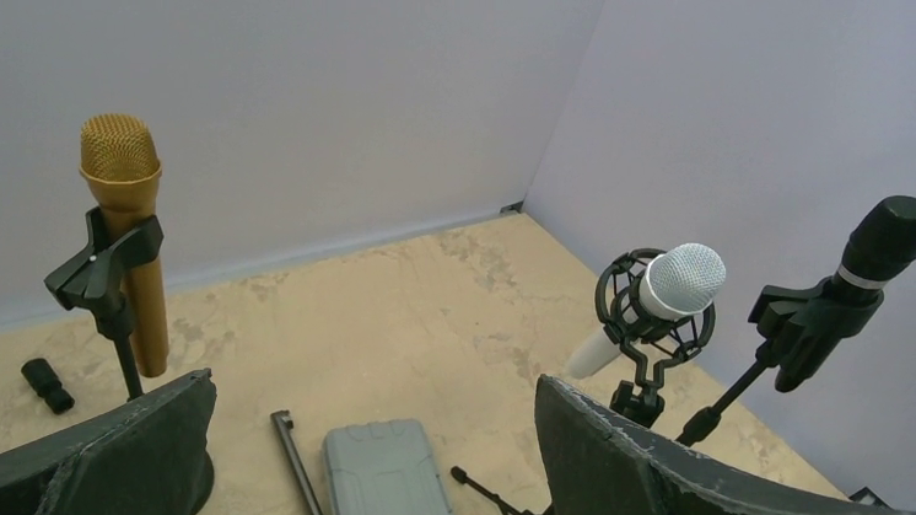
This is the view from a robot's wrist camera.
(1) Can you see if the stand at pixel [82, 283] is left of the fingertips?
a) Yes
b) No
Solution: a)
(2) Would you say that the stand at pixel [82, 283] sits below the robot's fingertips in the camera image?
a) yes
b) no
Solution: b)
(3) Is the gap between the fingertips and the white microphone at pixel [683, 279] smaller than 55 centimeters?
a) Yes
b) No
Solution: a)
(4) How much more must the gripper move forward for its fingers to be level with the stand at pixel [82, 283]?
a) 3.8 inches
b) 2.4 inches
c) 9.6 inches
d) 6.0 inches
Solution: d)
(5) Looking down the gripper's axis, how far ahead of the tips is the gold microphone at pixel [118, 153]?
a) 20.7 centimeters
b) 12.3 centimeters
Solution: a)
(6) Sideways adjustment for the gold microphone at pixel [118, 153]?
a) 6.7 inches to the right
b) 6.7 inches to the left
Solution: b)
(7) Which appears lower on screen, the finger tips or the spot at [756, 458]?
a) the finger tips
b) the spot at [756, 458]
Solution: b)
